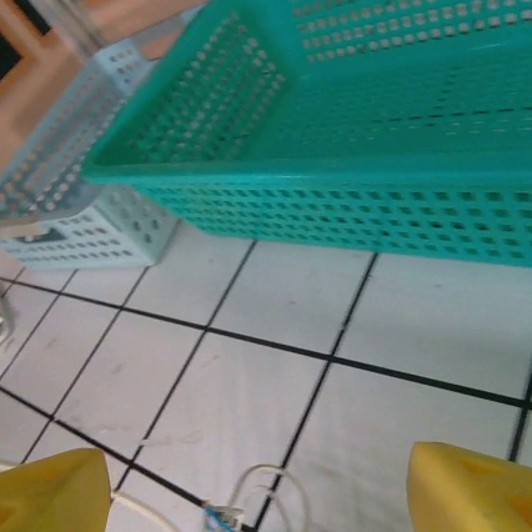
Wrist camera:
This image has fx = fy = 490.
Input: How far across, left or right, is the light blue basket at x=51, y=219 from the jaws? Tell me briefly.
Output: 14.9 centimeters left, roughly.
Input: so is the teal basket at x=442, y=121 left of the tool tip or what
Answer yes or no.
Output: No.
Input: From the fingertips, how far forward (along the gripper axis) is the teal basket at x=442, y=121? Tell me briefly.
Output: 29.1 centimeters forward.
Input: in the cam frame, jaws up or down toward the teal basket at x=442, y=121
Tell me briefly.
Output: Up, toward the teal basket at x=442, y=121.
